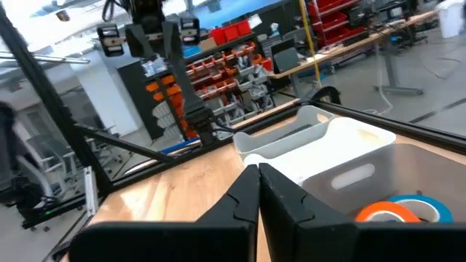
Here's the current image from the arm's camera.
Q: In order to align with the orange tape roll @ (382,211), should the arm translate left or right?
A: Right, that's it.
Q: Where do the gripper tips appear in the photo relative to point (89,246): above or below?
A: In the photo, the gripper tips are above point (89,246).
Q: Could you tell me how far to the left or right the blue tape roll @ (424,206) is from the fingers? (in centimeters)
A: Estimate: 19.6 cm right.
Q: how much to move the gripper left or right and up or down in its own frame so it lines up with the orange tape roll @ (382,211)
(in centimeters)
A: Move the gripper 14.1 cm right and 10.3 cm down.
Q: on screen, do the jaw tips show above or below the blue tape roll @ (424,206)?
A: The jaw tips appear above the blue tape roll @ (424,206) in the picture.
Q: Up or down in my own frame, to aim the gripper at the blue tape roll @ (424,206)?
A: In the gripper frame, the vertical direction toward the blue tape roll @ (424,206) is down.
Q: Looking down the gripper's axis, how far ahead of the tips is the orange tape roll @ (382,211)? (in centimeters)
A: Estimated 9.8 cm.
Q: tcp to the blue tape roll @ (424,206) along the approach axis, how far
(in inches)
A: Still 4.4 in.
